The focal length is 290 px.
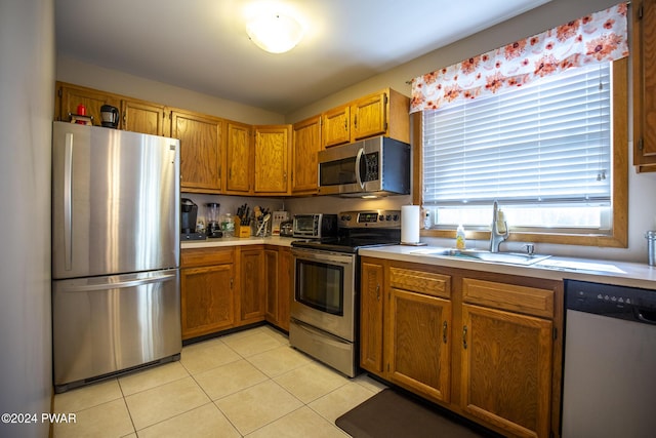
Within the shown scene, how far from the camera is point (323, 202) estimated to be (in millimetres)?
3385

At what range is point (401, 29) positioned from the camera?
2.10 meters

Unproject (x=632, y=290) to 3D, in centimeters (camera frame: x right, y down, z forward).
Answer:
(118, 28, 113)

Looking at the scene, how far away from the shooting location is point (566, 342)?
4.17 feet

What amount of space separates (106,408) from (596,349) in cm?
254

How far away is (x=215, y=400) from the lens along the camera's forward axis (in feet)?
6.01

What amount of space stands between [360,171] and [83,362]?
2.35 m

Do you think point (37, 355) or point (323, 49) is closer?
point (37, 355)

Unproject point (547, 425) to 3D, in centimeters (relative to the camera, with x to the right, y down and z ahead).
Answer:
(98, 92, 131)

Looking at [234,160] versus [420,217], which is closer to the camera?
[420,217]

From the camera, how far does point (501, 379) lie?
1447mm

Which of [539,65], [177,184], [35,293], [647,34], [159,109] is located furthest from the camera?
[159,109]

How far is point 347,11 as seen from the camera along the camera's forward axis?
1.92 meters

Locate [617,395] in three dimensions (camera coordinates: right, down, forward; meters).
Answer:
(1.14, 0.69, 1.15)

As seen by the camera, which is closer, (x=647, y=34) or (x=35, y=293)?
(x=35, y=293)

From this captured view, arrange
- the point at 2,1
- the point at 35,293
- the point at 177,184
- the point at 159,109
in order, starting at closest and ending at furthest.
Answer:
1. the point at 2,1
2. the point at 35,293
3. the point at 177,184
4. the point at 159,109

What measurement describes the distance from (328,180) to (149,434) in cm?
215

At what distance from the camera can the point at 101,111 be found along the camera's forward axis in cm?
221

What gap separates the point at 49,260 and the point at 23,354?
3.97ft

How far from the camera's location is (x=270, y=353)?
2479 millimetres

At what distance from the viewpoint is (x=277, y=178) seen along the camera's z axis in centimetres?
336

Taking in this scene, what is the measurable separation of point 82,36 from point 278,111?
205 centimetres

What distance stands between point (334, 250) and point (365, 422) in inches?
42.6
